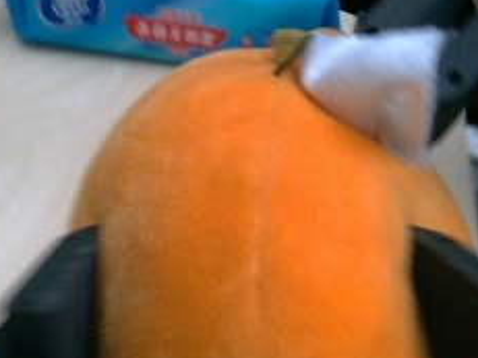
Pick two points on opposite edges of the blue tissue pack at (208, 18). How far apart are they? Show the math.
Real span: about 19.8 cm
Opposite edges: (11, 18), (338, 18)
Span in pixels = 338 - 11 = 327 px
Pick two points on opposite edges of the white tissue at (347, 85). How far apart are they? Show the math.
Real span: about 2.6 cm
Opposite edges: (301, 79), (432, 97)
Span in pixels = sqrt((432 - 301)^2 + (97 - 79)^2) = 132 px
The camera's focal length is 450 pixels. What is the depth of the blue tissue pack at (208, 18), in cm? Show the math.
Depth = focal length * real span / span in pixels = 450 * 19.8 / 327 = 27.2 cm
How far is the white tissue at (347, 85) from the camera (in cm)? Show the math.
Depth = focal length * real span / span in pixels = 450 * 2.6 / 132 = 8.9 cm
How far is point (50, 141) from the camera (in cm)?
22.4
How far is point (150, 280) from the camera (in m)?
0.074
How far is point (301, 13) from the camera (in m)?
0.274
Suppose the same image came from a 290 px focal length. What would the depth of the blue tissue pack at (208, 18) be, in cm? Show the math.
Depth = focal length * real span / span in pixels = 290 * 19.8 / 327 = 17.6 cm
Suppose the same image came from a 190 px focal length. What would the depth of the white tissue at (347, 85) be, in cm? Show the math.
Depth = focal length * real span / span in pixels = 190 * 2.6 / 132 = 3.7 cm
